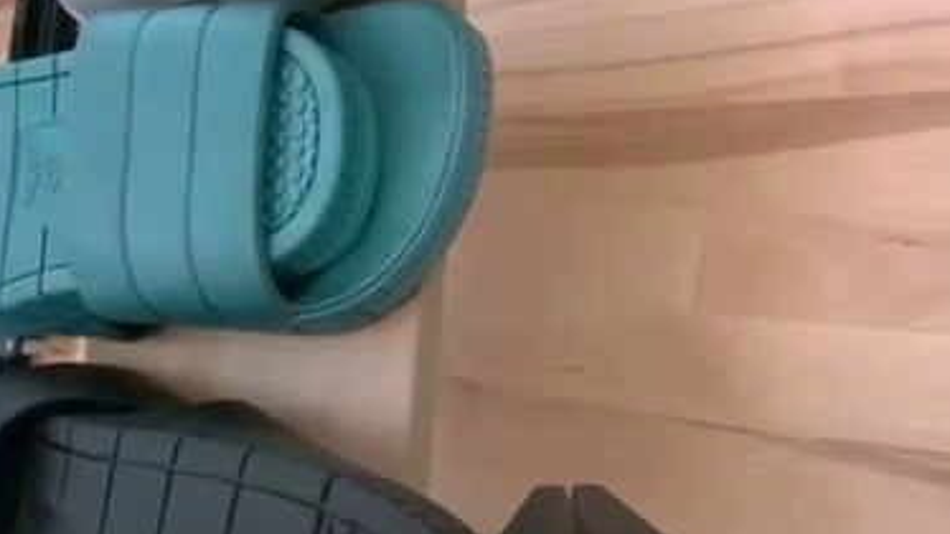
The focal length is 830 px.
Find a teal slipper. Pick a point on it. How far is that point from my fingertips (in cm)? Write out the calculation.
Where the fingertips would meet: pixel (579, 511), depth ≈ 10.9 cm
Teal slipper: pixel (207, 174), depth ≈ 24.5 cm
Ahead = object depth - fingertip depth = 24.5 - 10.9 = 13.6 cm
Right of the fingertips ≈ -9.7 cm
Down from the fingertips ≈ -7.7 cm
Straight-line distance = √(ahead² + right² + down²) = √(13.6² + (-9.7)² + (-7.7)²) = 18.4 cm
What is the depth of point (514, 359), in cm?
42.3
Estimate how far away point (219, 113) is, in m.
0.24
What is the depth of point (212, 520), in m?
0.21
